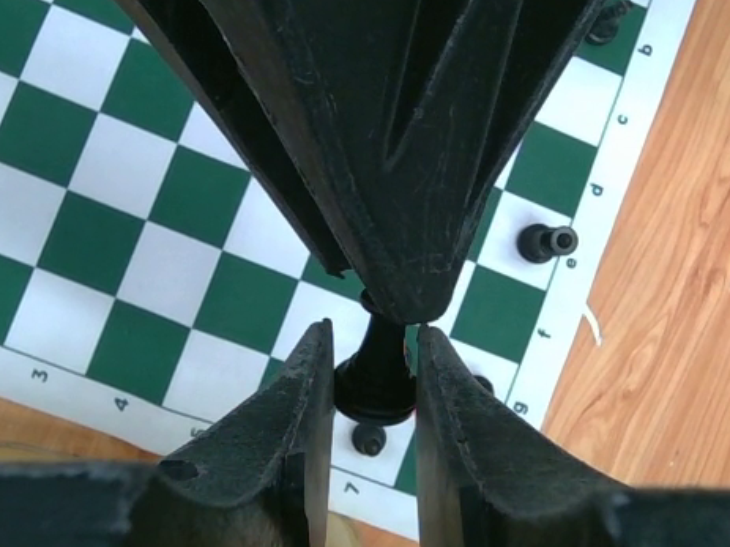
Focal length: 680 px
depth to the spot at pixel (x=10, y=3)	302 millimetres
distance between the spot at pixel (x=528, y=54) and the spot at pixel (x=729, y=125)	277 millimetres
distance from camera to the spot at pixel (x=528, y=54)	108 millimetres
estimated 3D distance, the spot at pixel (x=10, y=3) to the spot at pixel (x=67, y=423)	187 millimetres
